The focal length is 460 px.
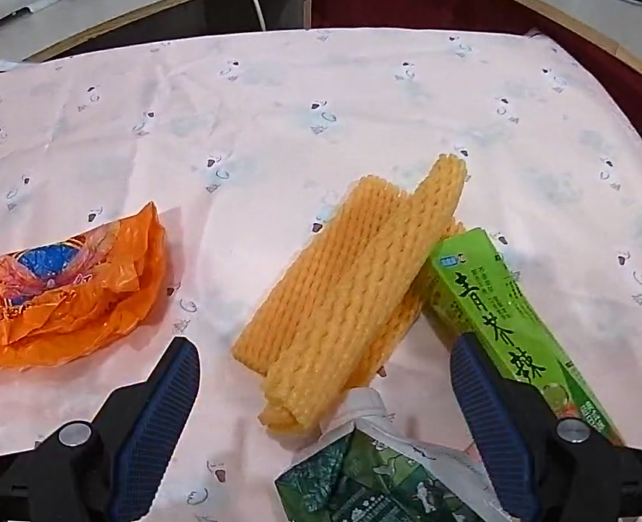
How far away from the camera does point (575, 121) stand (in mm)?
321

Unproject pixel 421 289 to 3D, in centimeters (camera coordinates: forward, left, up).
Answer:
(21.9, -4.8, -1.4)

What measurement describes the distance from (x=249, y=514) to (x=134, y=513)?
0.122 meters

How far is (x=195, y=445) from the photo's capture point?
7.58 inches

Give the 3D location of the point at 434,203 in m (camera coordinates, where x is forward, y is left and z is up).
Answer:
(0.186, -0.047, 0.023)

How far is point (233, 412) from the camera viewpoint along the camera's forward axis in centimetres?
20.2

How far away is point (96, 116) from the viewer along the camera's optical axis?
0.326m

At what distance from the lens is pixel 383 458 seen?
15.0 centimetres

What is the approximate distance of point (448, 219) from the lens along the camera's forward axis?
0.626 ft

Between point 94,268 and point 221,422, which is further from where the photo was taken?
point 94,268

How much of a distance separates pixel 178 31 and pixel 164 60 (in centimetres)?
24.0

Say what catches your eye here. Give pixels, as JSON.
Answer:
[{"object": "yellow foam net", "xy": [355, 306]}]

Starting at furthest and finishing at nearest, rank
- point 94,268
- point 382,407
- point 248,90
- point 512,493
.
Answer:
point 248,90, point 94,268, point 382,407, point 512,493

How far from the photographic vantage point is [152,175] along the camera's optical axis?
28.8 cm

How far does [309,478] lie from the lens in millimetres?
158

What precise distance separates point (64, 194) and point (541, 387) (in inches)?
12.00

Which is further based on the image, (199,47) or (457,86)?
(199,47)

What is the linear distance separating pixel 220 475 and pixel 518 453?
0.489ft
